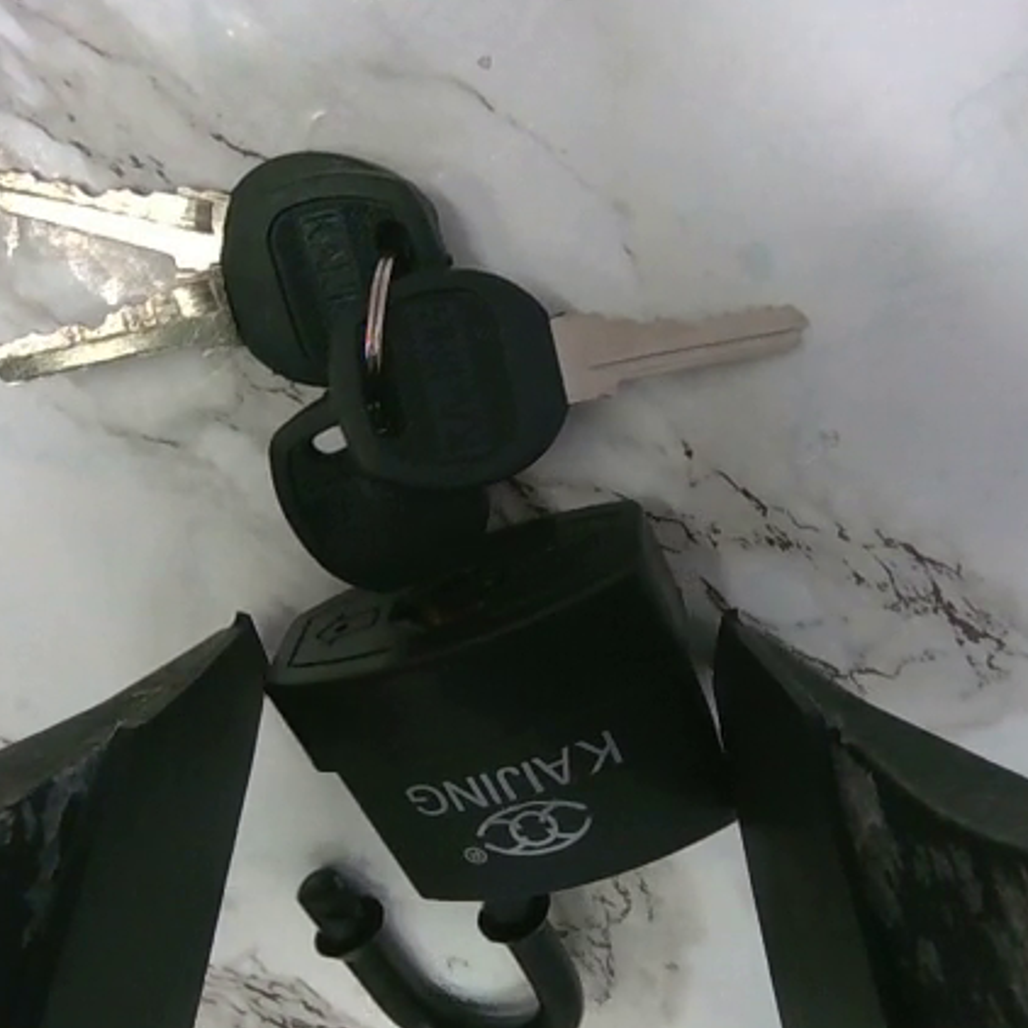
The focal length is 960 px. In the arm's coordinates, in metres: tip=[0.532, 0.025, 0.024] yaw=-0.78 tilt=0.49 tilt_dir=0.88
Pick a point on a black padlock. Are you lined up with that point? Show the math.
Black padlock: at (507, 712)
Where the gripper would land: (483, 650)
Offset right in the image ~ 0.006 m
Offset up in the image ~ 0.004 m
Image right, in the arm's axes = (cos(yaw), sin(yaw)) = (cos(-0.78), sin(-0.78)) = (0.711, -0.703)
Image up, in the arm's axes = (-sin(yaw), cos(yaw)) = (0.703, 0.711)
Move = offset right * image right + offset up * image up = 0.006 * (0.711, -0.703) + 0.004 * (0.703, 0.711) = (0.007, -0.001) m
Target = tip + move = (0.532, 0.025) + (0.007, -0.001) = (0.539, 0.024) m
Distance to move = sqrt(0.007**2 + (-0.001)**2) = 0.007 m
Lined up (within 0.02 m)? 0.007 < 0.02, so yes
